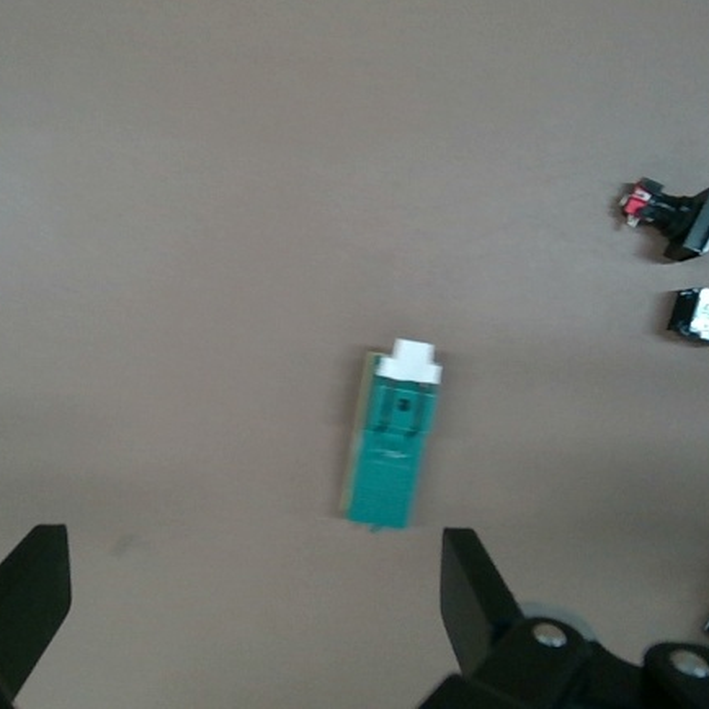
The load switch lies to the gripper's right.
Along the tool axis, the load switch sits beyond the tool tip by 0.275 m.
